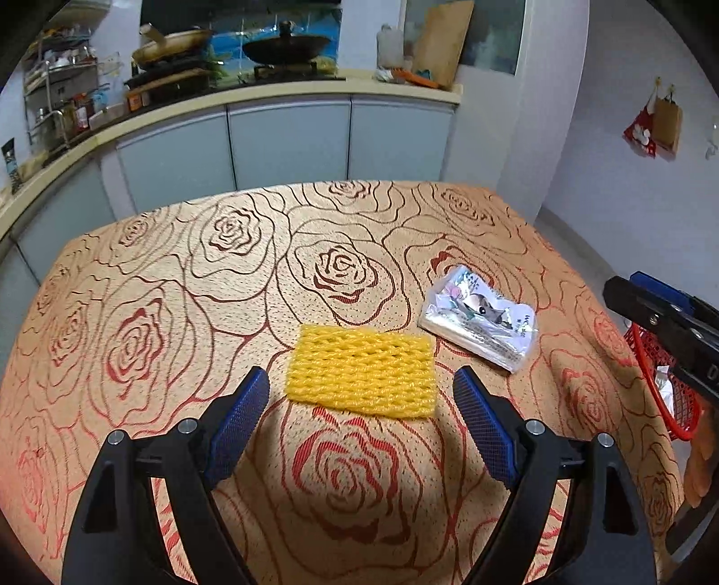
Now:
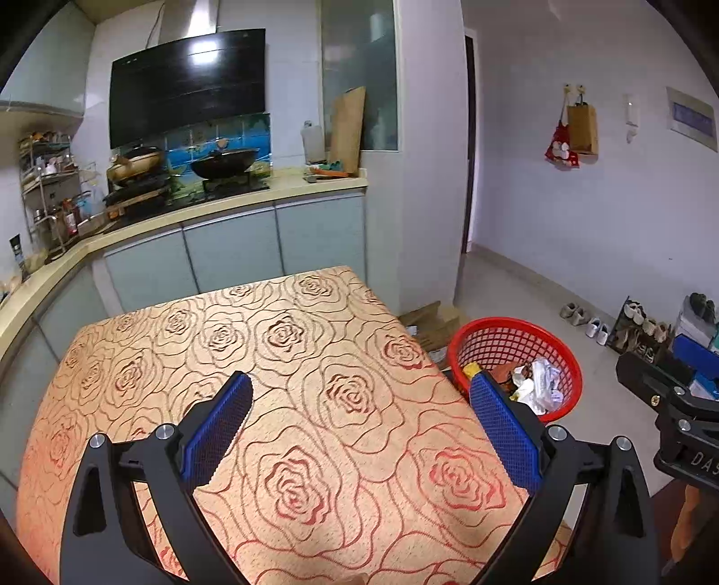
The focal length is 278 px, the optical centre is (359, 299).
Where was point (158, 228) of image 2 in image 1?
[195, 110]
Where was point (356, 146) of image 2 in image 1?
[455, 58]
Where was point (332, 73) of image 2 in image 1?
out of view
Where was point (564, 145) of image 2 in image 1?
[646, 131]
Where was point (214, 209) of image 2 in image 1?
[272, 92]
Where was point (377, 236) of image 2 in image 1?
[461, 161]
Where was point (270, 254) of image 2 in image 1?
[335, 154]
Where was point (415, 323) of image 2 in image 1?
hidden
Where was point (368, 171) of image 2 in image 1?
[464, 89]
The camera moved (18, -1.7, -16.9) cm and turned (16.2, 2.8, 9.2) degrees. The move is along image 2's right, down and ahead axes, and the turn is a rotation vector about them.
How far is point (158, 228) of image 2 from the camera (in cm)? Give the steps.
Match in image 1: (195, 110)
Lens distortion: too large to triangulate
Depth by eye ≈ 78.9 cm
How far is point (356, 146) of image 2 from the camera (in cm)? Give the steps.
Match in image 1: (455, 58)
Lens distortion: too large to triangulate
Depth by eye ≈ 101.4 cm
